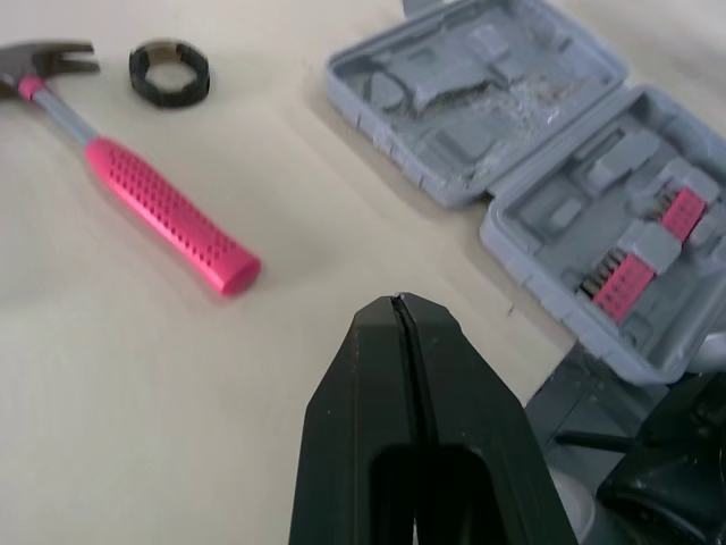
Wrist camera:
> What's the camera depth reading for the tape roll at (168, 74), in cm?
26.1 cm
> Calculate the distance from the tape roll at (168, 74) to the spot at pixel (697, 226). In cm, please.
32.4 cm
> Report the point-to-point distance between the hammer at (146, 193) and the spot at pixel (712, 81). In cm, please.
44.4 cm
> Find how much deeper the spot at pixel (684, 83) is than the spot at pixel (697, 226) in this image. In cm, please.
9.8 cm
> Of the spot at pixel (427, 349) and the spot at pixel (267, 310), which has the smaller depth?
the spot at pixel (427, 349)
